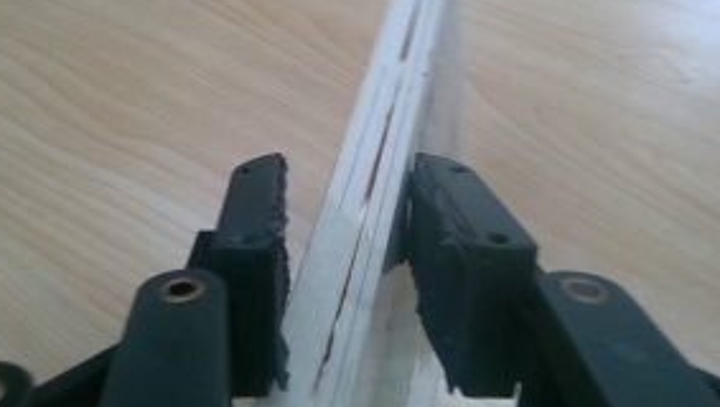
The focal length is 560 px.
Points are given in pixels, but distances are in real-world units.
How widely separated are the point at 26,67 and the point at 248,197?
26.4 centimetres

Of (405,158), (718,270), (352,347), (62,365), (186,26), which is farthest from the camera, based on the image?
(186,26)

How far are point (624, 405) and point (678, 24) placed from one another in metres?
0.29

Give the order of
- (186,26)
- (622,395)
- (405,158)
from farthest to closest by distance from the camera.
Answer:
(186,26)
(405,158)
(622,395)

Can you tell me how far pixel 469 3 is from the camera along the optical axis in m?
0.30

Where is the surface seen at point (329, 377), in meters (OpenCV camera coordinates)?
(-0.004, 0.024, 0.078)

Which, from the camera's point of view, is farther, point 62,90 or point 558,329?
point 62,90

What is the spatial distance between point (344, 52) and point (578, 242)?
0.467 feet

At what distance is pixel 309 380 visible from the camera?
0.255 ft

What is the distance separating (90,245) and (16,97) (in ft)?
0.34

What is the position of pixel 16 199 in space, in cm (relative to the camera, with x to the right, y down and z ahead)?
(-15.9, -0.1, 24.1)

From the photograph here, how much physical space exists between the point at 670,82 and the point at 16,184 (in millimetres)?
311

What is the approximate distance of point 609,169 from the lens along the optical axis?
249 mm

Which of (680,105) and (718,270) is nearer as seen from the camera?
(718,270)

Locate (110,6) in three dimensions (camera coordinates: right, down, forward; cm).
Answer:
(-14.6, -11.5, 30.2)

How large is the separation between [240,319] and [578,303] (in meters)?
0.04

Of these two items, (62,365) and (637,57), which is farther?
(637,57)

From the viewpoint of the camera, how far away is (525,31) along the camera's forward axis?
289 mm

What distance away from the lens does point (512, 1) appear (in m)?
0.30

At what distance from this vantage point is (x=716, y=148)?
0.25 m

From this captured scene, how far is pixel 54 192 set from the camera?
243mm

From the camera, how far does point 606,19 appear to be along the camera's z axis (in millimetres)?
292

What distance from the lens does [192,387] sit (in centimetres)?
5.5
